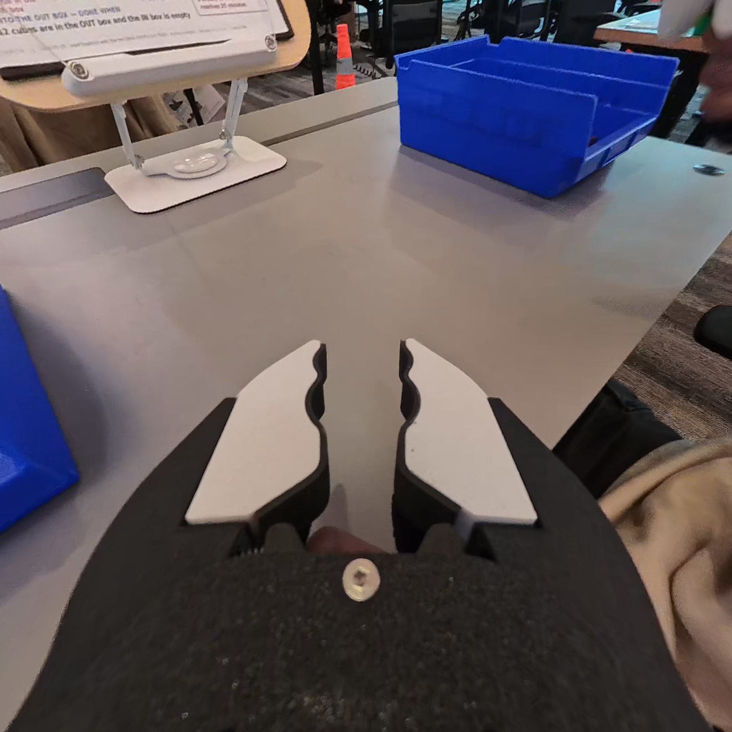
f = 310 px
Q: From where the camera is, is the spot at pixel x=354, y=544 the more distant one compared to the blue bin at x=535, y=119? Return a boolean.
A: false
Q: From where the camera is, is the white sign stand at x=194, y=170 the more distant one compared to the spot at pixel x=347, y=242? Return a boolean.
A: true
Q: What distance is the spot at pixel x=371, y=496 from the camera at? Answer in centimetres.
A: about 18cm
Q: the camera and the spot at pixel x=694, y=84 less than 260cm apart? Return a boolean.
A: true
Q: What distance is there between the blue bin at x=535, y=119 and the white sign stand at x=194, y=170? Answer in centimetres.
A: about 44cm
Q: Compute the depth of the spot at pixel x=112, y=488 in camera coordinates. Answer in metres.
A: about 0.19m
